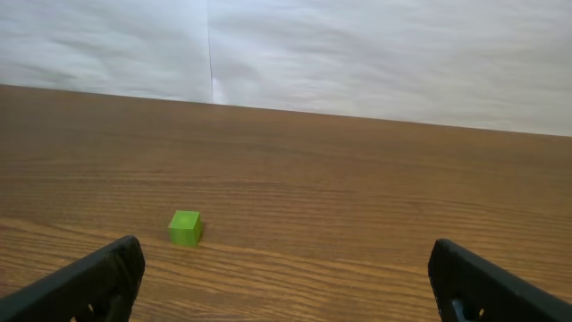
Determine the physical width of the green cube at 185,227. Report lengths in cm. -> 3.3 cm.
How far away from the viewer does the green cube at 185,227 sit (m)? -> 0.307 m.
